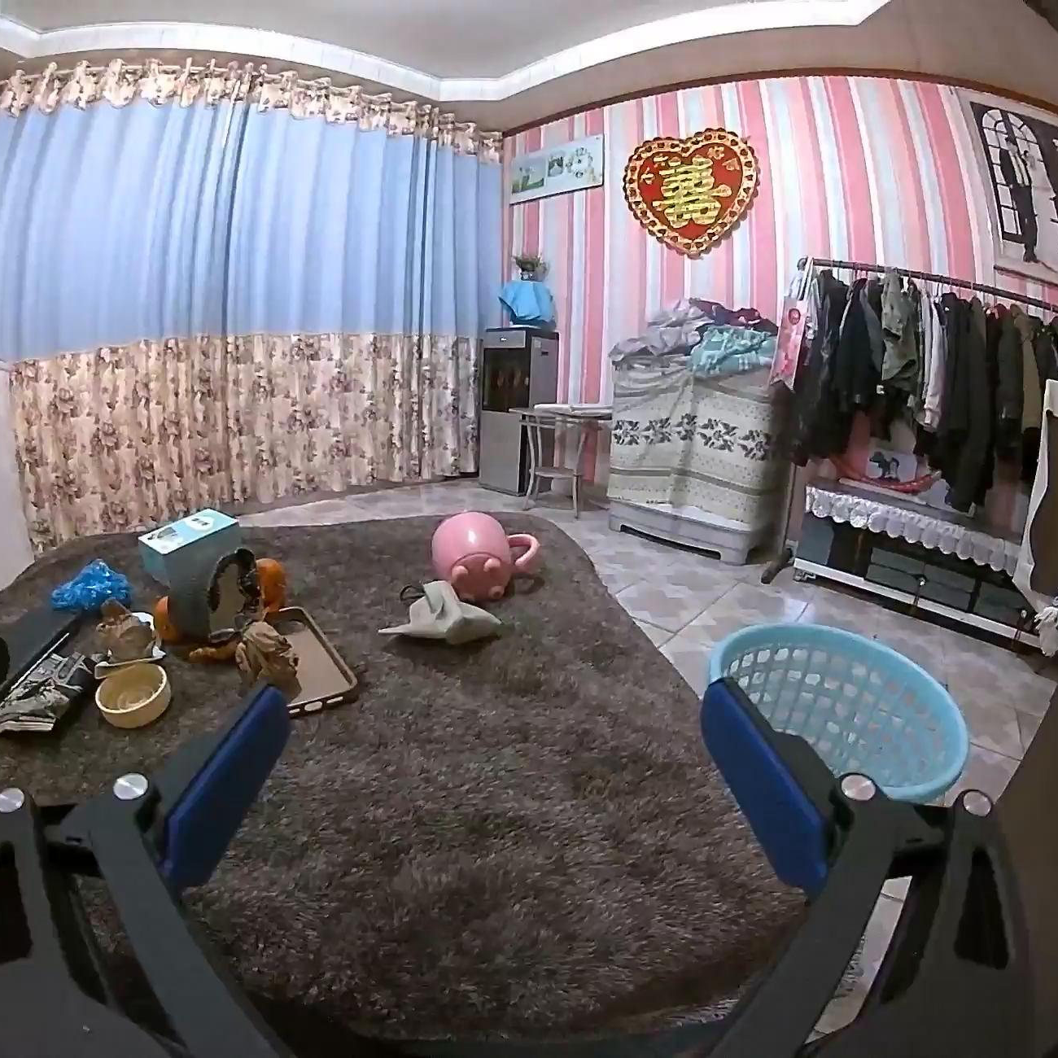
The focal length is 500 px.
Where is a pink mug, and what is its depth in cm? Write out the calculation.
Pixel: (469, 545)
Endpoints: (433, 536), (512, 575)
Apparent span = √((512 − 433)² + (575 − 536)²) = 88 px
True span ≈ 8.2 cm
Distance = focal length × true span ÷ apparent span = 500 × 8.2 ÷ 88 = 46.6 cm
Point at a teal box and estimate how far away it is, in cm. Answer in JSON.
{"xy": [185, 548], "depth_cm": 47.6}
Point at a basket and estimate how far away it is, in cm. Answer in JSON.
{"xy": [863, 703], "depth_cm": 37.0}
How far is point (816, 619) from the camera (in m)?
1.48
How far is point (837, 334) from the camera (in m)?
1.41
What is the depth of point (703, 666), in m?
1.25
